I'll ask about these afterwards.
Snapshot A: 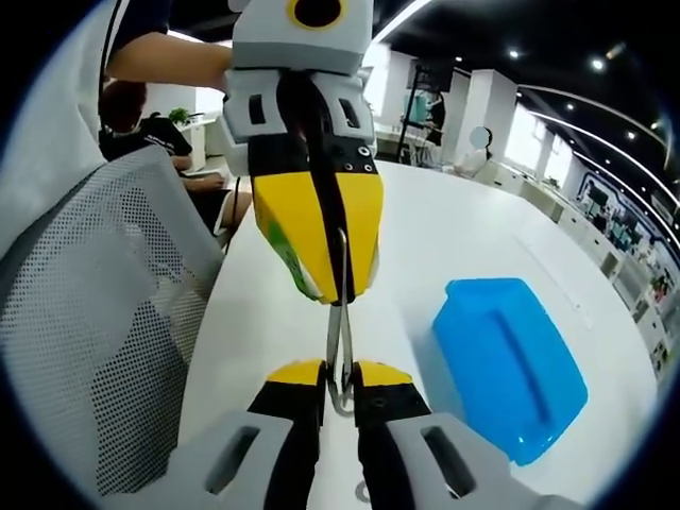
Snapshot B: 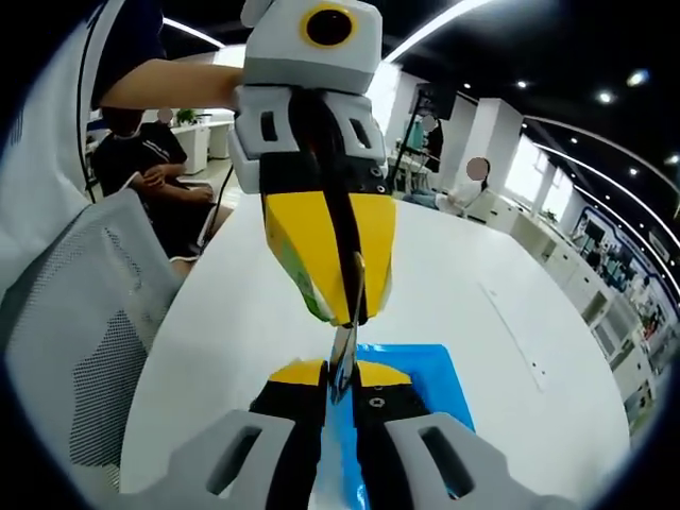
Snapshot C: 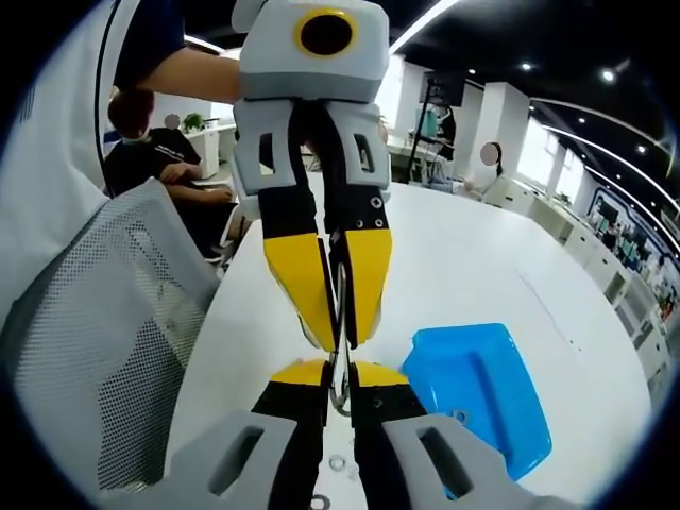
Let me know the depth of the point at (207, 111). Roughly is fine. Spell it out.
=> three hundred twenty-two centimetres
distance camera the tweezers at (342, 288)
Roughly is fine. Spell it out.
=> nine centimetres
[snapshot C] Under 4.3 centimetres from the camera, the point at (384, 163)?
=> no
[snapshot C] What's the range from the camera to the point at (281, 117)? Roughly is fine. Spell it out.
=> nine centimetres
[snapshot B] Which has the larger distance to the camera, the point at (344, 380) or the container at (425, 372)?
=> the container at (425, 372)
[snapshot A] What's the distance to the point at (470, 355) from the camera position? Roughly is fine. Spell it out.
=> fourteen centimetres
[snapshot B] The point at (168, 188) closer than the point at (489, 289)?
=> no
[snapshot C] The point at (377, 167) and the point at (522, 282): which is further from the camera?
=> the point at (522, 282)
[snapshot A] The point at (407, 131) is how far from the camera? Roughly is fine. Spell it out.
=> two hundred centimetres
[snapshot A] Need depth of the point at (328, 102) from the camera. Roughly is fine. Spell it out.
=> nine centimetres
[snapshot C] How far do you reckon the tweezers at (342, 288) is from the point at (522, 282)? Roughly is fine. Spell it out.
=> forty-eight centimetres
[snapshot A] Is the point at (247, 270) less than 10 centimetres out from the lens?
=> no
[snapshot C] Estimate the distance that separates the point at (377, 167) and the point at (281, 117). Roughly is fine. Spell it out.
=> six centimetres
